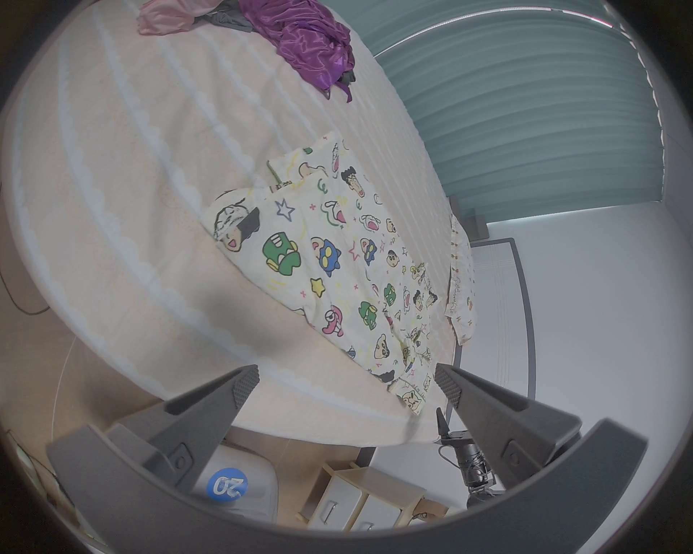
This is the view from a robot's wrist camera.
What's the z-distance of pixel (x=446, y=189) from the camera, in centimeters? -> Estimated at 144.0 cm.
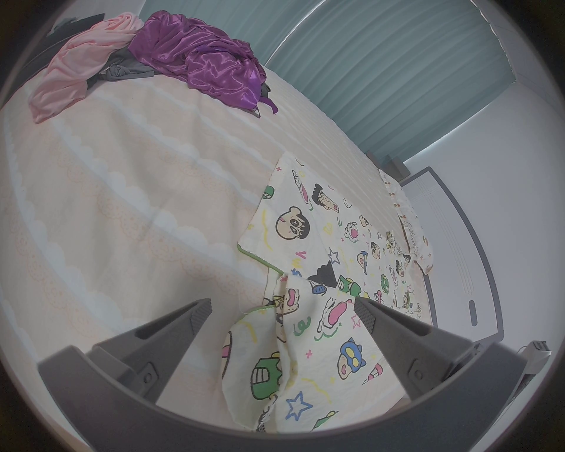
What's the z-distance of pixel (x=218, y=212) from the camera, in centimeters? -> Estimated at 13.4 cm.
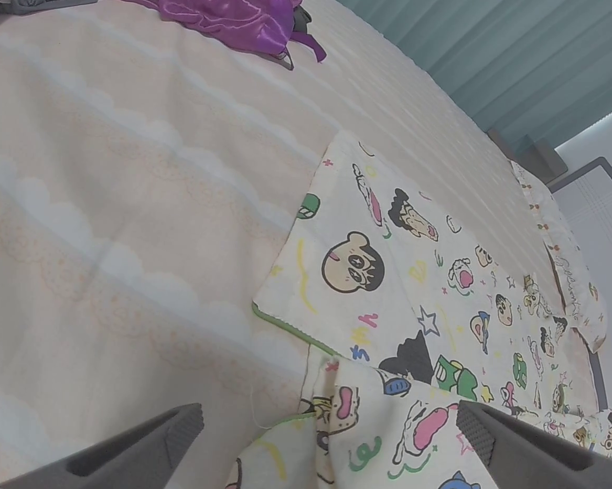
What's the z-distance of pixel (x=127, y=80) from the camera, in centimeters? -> Estimated at 15.8 cm.
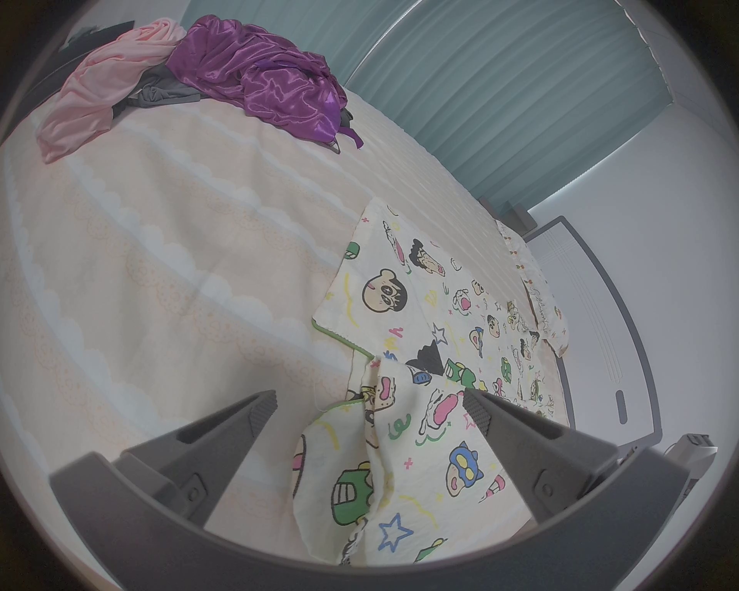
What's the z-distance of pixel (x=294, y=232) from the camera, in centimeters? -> Estimated at 15.2 cm.
